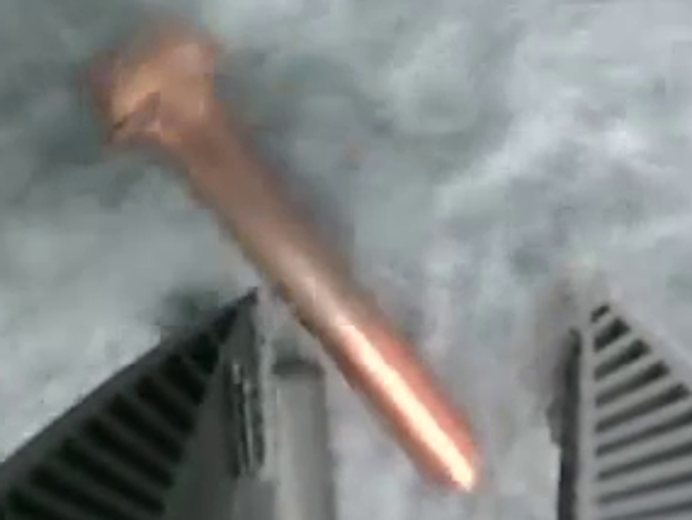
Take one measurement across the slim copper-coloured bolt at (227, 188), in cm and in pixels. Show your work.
Actual size: about 6.7 cm
Edges: (131, 46), (398, 441)
Apparent size = sqrt((398 - 131)^2 + (441 - 46)^2) = 477 px
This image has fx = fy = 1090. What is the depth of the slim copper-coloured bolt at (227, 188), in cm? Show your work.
Depth = focal length * actual size / apparent size = 1090 * 6.7 / 477 = 15.3 cm
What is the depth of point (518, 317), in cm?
16.5
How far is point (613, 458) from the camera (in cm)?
10.0
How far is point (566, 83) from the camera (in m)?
0.170
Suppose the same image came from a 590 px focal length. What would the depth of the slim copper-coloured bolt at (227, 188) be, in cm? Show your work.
Depth = focal length * actual size / apparent size = 590 * 6.7 / 477 = 8.3 cm
